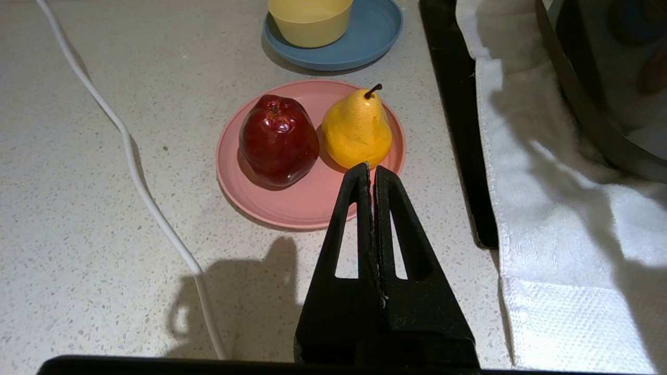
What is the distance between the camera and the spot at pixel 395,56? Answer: I'd estimate 19.0 in.
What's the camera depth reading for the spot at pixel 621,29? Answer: 11.2 in from the camera.
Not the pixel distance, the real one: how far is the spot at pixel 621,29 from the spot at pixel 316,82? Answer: approx 12.1 in
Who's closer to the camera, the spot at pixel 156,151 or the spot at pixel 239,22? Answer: The spot at pixel 156,151 is nearer.
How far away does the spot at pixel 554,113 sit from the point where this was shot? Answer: 15.1 in, roughly.
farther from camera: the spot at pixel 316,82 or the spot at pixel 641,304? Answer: That's the spot at pixel 316,82.
